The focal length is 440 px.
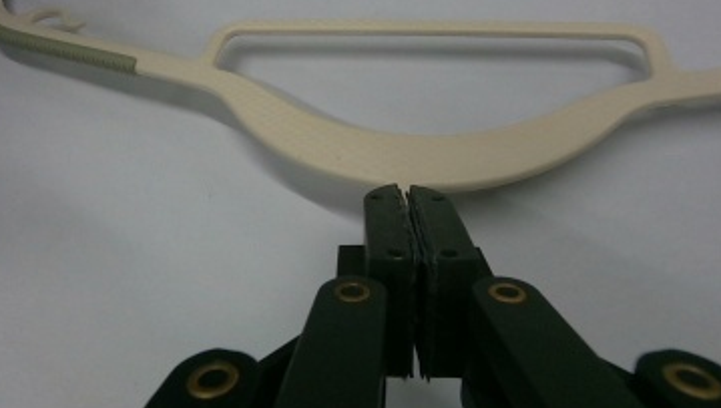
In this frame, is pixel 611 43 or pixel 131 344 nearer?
pixel 131 344

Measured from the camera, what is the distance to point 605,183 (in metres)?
0.128

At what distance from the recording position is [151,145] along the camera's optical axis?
15.5 centimetres

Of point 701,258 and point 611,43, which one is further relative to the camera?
point 611,43

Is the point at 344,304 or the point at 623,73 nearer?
the point at 344,304

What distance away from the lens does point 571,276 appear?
11.9 cm

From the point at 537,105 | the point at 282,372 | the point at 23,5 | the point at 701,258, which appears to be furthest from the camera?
the point at 23,5

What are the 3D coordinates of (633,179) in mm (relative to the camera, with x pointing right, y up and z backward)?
(81, 7, -127)

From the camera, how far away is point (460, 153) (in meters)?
0.112

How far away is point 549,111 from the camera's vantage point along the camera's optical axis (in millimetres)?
140

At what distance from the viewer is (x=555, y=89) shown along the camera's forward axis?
0.143 m

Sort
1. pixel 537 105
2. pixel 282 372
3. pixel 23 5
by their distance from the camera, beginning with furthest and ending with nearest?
pixel 23 5, pixel 537 105, pixel 282 372

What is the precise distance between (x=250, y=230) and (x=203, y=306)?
1.02 inches

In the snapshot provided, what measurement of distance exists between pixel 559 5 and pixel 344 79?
0.084m

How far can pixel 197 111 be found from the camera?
159mm

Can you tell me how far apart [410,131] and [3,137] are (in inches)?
6.06

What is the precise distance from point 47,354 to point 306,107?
4.31 inches

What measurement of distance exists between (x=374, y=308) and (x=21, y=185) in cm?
15.4

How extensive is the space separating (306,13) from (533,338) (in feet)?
0.507

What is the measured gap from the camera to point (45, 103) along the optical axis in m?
0.170

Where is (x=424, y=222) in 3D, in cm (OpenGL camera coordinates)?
(1.3, -0.3, -8.5)

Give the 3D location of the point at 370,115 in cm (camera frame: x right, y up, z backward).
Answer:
(0.4, 3.0, -14.9)

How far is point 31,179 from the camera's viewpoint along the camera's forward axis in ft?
0.512
